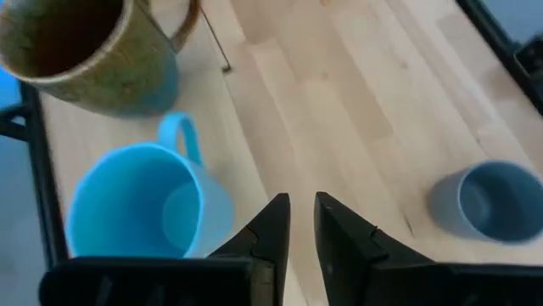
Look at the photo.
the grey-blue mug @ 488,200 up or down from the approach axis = down
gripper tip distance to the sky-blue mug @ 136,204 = 16.5 centimeters
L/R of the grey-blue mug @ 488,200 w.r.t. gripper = right
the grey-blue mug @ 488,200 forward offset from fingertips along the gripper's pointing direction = 21.3 centimeters
